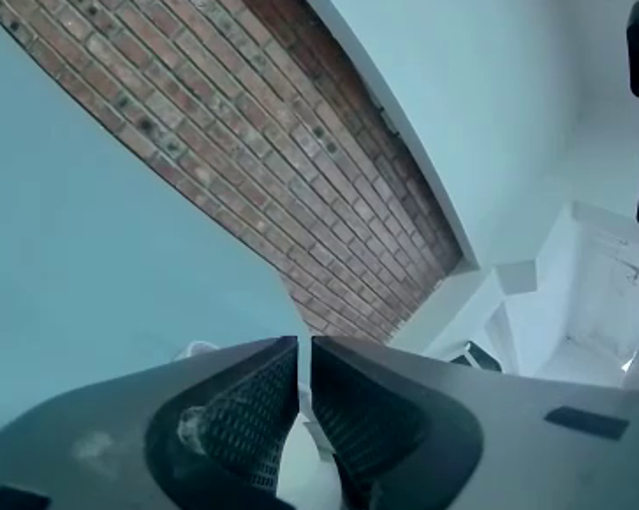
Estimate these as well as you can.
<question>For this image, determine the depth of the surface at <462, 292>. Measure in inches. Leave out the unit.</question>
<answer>54.9</answer>
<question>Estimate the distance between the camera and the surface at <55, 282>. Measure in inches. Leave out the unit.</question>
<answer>7.1</answer>
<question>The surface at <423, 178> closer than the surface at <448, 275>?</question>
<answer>yes</answer>
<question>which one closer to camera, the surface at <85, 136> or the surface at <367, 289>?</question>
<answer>surface at <85, 136></answer>
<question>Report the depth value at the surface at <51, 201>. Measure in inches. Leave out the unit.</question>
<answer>9.0</answer>
